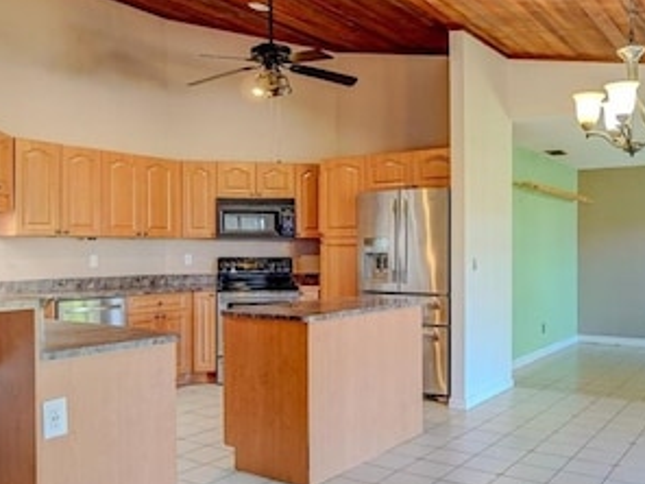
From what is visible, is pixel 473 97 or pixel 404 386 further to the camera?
pixel 473 97

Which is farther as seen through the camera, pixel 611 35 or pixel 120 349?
pixel 611 35

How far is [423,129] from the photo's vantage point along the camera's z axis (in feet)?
21.5

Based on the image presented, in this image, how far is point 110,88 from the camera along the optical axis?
6.30 metres

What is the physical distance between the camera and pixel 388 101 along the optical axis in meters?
6.71

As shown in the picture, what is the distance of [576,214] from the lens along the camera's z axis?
8.98 metres

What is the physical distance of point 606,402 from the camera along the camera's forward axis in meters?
5.36

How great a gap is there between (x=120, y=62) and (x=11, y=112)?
1.18m

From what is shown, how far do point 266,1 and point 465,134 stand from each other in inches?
78.0

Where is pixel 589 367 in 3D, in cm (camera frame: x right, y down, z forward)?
(299, 140, 699)

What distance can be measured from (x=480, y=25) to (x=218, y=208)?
124 inches

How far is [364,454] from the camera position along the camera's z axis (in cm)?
394

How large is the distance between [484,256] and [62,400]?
12.9 ft

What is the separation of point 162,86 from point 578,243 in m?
5.95

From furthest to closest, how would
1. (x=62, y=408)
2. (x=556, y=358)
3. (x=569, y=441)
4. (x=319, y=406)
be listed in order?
(x=556, y=358) → (x=569, y=441) → (x=319, y=406) → (x=62, y=408)

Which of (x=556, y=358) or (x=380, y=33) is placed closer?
(x=380, y=33)

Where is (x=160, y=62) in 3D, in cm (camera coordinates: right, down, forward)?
(-160, -180, 668)

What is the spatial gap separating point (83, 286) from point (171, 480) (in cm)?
365

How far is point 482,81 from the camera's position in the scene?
541 cm

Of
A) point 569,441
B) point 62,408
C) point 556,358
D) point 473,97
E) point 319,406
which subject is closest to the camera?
point 62,408

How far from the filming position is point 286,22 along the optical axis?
607 cm

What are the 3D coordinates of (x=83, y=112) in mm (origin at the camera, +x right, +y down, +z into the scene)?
(-2142, -1178, 6121)

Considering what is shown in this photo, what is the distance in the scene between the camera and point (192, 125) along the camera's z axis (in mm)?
6780
